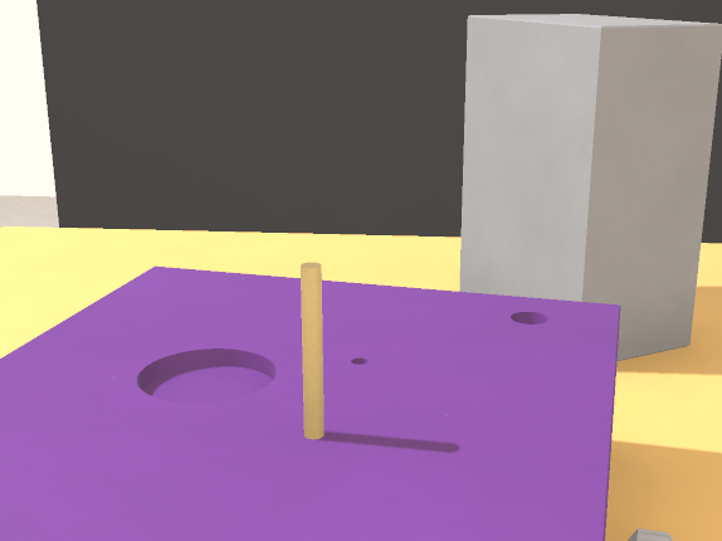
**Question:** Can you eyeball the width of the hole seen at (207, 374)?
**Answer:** 1.6 inches

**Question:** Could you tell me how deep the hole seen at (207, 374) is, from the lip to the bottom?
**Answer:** 0.2 inches

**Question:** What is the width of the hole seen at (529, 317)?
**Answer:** 0.5 inches

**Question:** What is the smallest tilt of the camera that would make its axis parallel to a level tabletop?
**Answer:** 17°

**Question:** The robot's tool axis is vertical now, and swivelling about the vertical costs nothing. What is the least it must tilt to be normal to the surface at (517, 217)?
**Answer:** 90°

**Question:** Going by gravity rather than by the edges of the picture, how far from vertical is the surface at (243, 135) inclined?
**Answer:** 0°

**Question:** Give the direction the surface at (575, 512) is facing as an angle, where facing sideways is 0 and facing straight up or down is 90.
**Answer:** 90°

